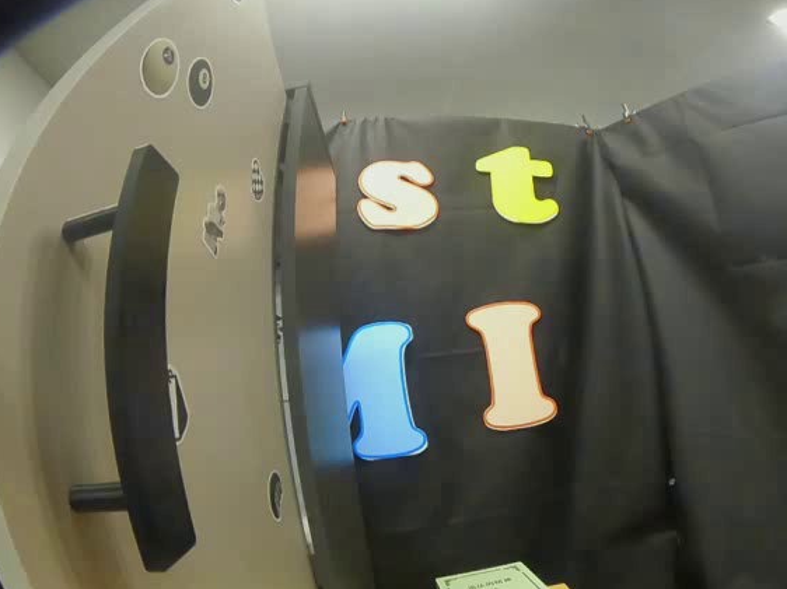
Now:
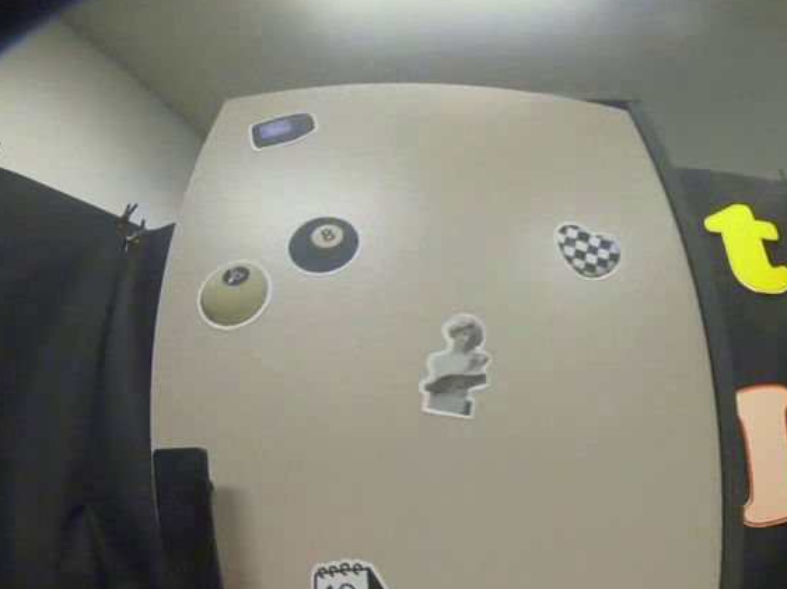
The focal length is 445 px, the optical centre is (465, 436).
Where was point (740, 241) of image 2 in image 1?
[509, 178]
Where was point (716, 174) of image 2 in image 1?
[508, 121]
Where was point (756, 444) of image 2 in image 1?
[497, 354]
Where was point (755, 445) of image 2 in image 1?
[496, 356]
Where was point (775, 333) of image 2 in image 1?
[530, 258]
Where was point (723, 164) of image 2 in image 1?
[526, 113]
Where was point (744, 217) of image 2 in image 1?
[520, 157]
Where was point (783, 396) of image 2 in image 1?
[529, 313]
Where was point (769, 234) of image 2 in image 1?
[543, 172]
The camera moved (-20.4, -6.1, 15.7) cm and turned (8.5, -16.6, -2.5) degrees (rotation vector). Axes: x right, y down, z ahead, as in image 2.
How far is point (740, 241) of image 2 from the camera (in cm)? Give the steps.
Same point in image 1: (509, 178)
Lens distortion: too large to triangulate
Depth by eye ≈ 75.2 cm
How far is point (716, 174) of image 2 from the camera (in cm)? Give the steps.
Same point in image 1: (508, 121)
Lens distortion: too large to triangulate
Depth by eye ≈ 77.7 cm
